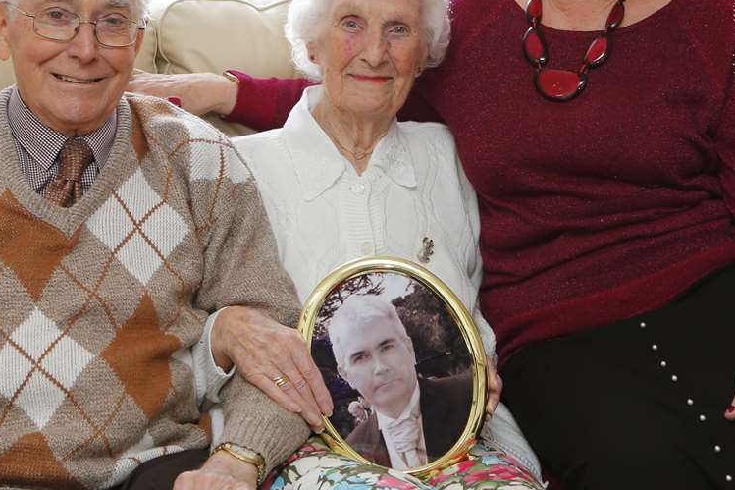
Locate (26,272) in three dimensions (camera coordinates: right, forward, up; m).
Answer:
(-0.44, 1.79, -0.03)

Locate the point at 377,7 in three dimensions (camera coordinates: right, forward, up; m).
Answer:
(0.01, 1.98, 0.35)

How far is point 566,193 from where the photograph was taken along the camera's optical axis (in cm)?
204

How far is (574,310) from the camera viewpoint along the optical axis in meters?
2.01

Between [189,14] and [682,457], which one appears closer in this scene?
[682,457]

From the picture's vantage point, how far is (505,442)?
199 centimetres

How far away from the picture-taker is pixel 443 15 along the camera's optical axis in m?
2.06

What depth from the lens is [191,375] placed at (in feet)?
6.16

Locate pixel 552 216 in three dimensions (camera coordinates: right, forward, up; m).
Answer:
(0.28, 2.05, 0.04)

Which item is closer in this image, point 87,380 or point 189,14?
point 87,380

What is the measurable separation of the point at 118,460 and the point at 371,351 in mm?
363

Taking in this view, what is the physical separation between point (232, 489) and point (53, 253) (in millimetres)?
395

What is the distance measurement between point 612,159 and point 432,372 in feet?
1.40

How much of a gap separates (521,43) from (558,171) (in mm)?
218

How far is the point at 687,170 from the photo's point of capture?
204 centimetres

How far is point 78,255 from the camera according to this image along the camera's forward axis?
181 centimetres

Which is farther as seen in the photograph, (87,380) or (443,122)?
(443,122)

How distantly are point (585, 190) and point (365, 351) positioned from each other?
1.41 ft

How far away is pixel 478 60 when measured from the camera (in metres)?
2.12

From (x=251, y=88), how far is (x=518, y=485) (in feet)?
2.74

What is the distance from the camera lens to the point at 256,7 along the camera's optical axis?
2440 millimetres
